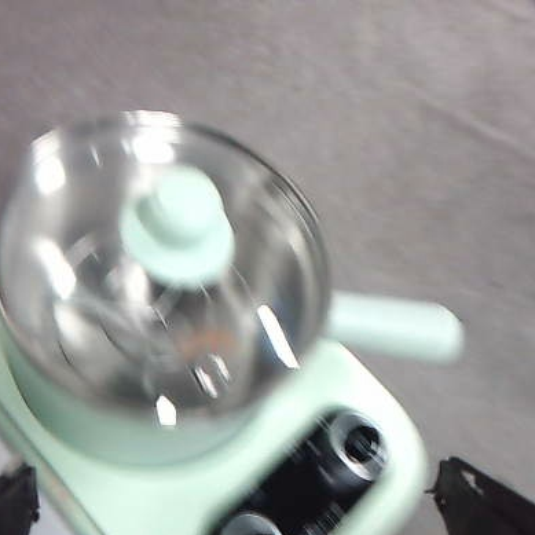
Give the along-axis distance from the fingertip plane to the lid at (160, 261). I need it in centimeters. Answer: 15.0 cm.
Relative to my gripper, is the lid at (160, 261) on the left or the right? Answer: Left.
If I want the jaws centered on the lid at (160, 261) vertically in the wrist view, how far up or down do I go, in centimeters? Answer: 0.6 cm up.
